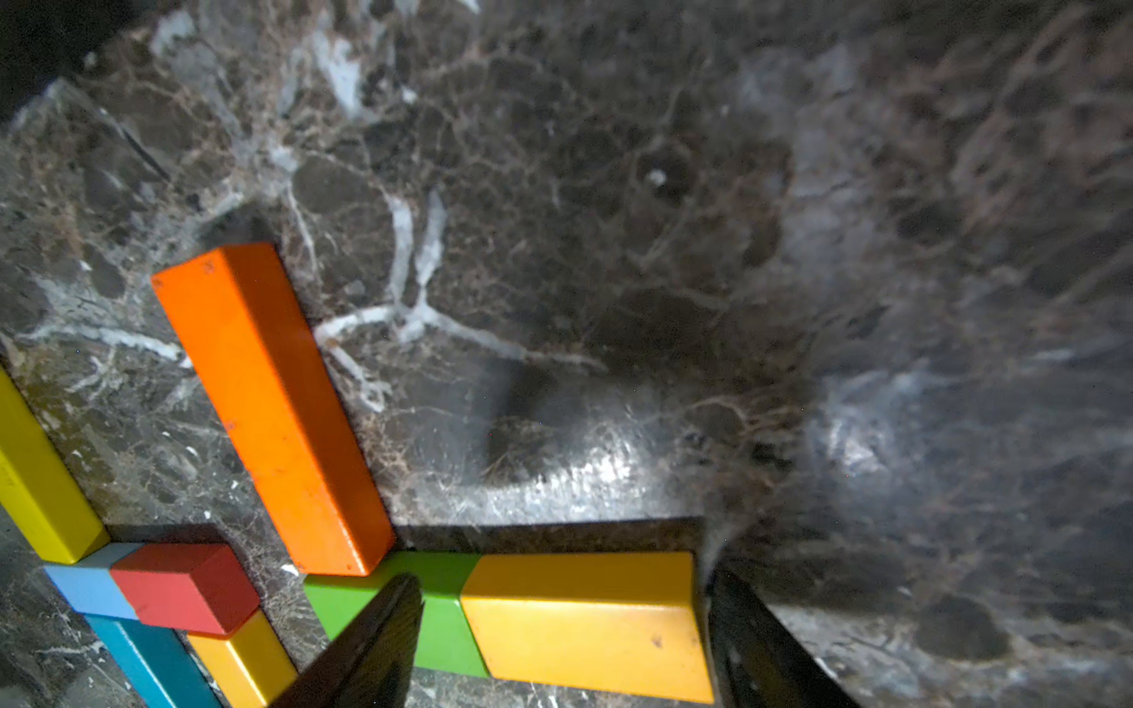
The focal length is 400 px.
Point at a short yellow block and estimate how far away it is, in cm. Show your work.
Pixel: (245, 659)
Opposite edges: (214, 677), (277, 638)
Size in the image = sqrt((277 - 214)^2 + (677 - 638)^2) = 74 px
Real size: about 3.0 cm
Depth = focal length * real size / size in the image = 400 * 3.0 / 74 = 16.2 cm
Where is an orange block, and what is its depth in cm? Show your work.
Pixel: (226, 296)
Opposite edges: (205, 253), (369, 572)
Size in the image = sqrt((369 - 205)^2 + (572 - 253)^2) = 359 px
Real size: about 8.8 cm
Depth = focal length * real size / size in the image = 400 * 8.8 / 359 = 9.8 cm
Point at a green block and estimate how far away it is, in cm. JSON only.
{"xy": [446, 647], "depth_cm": 11.4}
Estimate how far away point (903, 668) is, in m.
0.089
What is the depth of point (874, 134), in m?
0.060
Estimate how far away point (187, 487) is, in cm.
15.6
